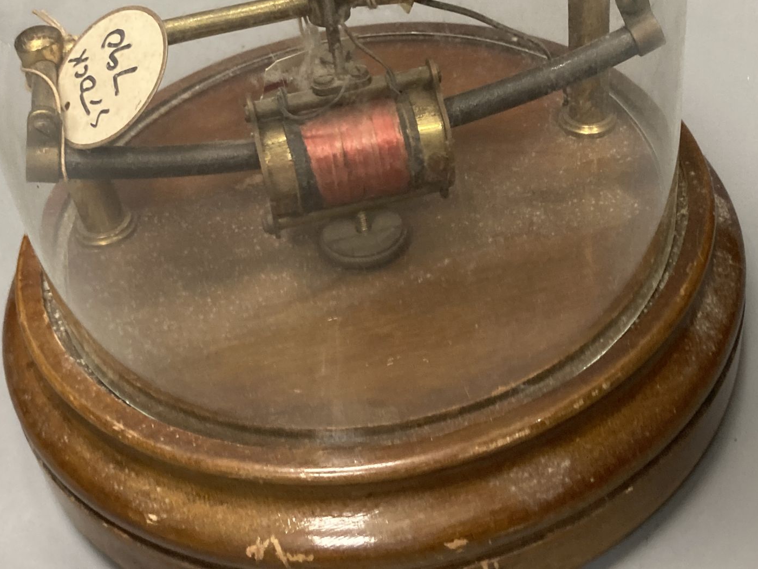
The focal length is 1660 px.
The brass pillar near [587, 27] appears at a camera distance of 0.469 meters.
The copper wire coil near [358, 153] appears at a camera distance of 0.405 meters.
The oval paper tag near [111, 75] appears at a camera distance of 0.398 meters.
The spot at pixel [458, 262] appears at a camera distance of 0.437 meters.
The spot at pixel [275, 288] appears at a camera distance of 0.435 meters.
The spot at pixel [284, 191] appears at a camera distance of 0.407 meters.
